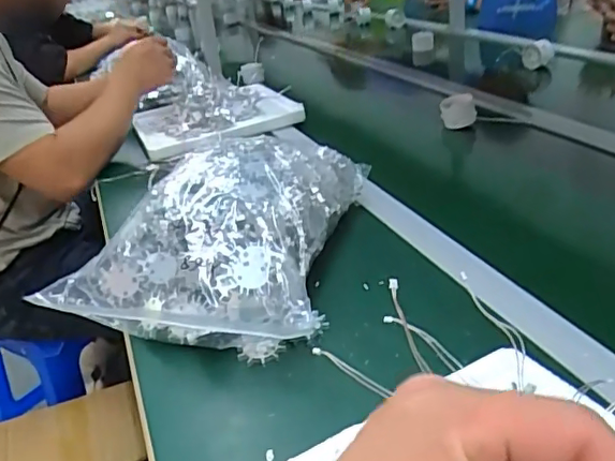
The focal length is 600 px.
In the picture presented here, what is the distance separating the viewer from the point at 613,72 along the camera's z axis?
142.0cm

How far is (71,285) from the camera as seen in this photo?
53.4cm

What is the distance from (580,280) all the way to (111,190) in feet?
5.128

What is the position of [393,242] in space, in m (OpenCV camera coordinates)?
(0.089, 0.013, 0.627)

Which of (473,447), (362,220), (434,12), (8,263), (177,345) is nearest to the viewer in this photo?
(473,447)

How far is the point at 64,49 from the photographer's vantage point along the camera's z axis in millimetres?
1764

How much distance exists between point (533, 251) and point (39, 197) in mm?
1581

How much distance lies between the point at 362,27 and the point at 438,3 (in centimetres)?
26.5

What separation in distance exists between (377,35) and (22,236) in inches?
58.73

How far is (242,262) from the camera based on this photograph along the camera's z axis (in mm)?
518

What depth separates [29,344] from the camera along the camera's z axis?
1118 mm

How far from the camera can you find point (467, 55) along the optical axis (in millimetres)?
1811

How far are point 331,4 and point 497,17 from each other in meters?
0.999

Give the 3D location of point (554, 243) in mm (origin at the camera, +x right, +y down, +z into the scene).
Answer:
(800, 44, 1975)

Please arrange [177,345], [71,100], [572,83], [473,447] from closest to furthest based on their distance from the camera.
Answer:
[473,447], [177,345], [71,100], [572,83]

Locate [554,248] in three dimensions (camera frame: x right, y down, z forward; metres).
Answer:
(0.804, 0.058, 1.984)

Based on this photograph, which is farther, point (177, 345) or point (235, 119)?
point (235, 119)

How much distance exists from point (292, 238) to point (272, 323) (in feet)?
0.281

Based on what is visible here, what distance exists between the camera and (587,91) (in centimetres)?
150.7

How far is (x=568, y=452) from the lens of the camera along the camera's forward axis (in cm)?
16.6

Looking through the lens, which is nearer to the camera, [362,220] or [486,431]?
[486,431]

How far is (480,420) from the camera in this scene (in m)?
0.167

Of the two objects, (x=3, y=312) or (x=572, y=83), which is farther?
(x=572, y=83)
